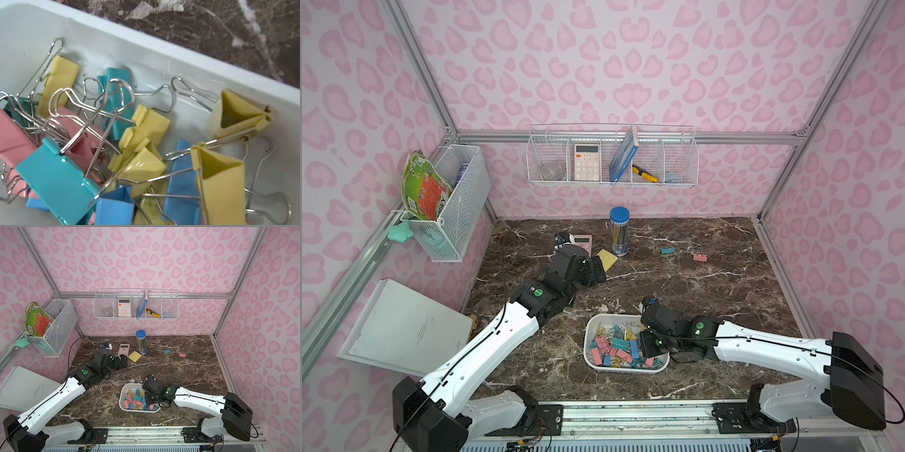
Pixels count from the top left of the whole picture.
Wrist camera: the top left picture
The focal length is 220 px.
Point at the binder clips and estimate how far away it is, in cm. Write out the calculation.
Position in the image: (53, 182)
Edge pixels: (31, 154), (89, 215)
Size in pixels = sqrt((89 - 31)**2 + (215 - 154)**2) = 84 px
Actual size ~ 4.9 cm
Distance from the camera = focal length * actual size / size in pixels = 220 * 4.9 / 84 = 12.8 cm
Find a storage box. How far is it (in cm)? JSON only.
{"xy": [6, 29], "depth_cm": 15.5}
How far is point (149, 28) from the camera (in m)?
0.177
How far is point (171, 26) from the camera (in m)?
0.172
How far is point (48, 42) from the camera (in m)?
0.182
